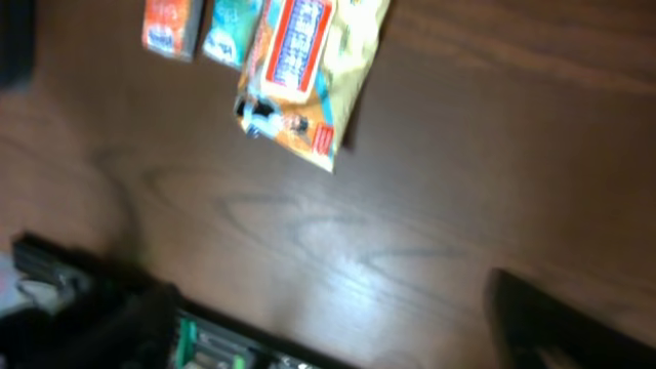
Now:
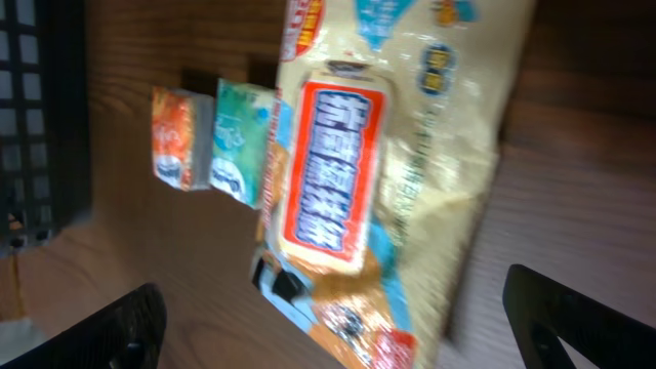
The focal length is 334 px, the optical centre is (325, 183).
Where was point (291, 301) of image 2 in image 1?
[268, 115]
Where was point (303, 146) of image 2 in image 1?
[285, 24]
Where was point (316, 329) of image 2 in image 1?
[280, 131]
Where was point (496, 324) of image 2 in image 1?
[369, 133]
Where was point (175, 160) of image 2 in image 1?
[168, 30]
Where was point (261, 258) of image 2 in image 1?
[242, 97]
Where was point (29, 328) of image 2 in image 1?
out of view
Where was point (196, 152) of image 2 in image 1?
[187, 26]
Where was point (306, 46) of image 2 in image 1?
out of view
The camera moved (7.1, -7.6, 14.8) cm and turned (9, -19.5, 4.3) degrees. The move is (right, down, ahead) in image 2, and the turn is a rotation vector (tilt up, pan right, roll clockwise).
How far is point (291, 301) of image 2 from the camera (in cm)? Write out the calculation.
Same point in image 1: (268, 115)
Lens distortion: small
Corrected for the turn = (268, 115) rotated by (-9, 19.5, -4.3) degrees = (380, 169)
Parallax in y = 169 − 301 = -132 px
Pixels from centre = 169 − 183 = -14 px
Depth = (focal length × move down − pixels from centre × move ahead) / parallax = (334 × (-7.6) − (-14) × 14.8) / (-132) = (-2538.4 − (-207.2)) / (-132) = -2331.2 / (-132) = 17.7 cm
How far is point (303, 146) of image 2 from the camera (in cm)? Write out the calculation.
Same point in image 1: (285, 24)
Lens distortion: small
Corrected for the turn = (285, 24) rotated by (-9, 19.5, -4.3) degrees = (390, 82)
Parallax in x = 390 − 303 = 87 px
Pixels from centre = 390 − 325 = 65 px
Depth = (focal length × move right − pixels from centre × move ahead) / parallax = (334 × 7.1 − 65 × 14.8) / 87 = (2371.4 − 962) / 87 = 1409.4 / 87 = 16.2 cm
